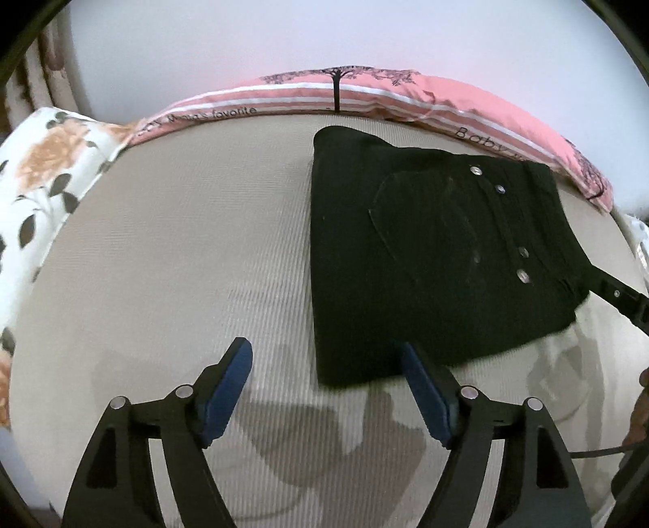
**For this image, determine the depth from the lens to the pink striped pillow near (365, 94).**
10.8in

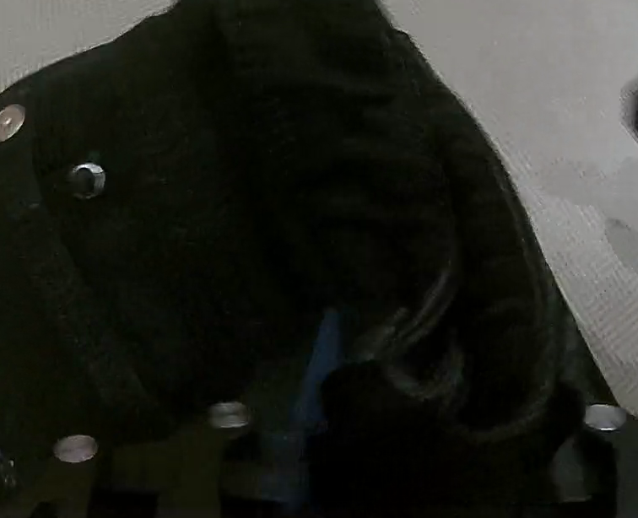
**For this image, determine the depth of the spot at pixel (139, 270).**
5.4in

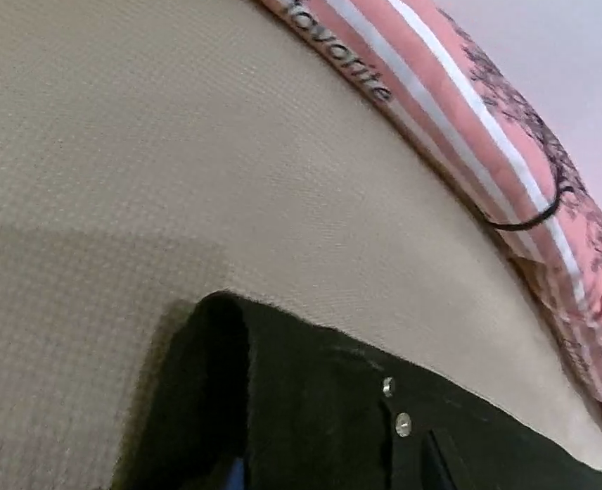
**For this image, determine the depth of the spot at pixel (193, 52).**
6.2in

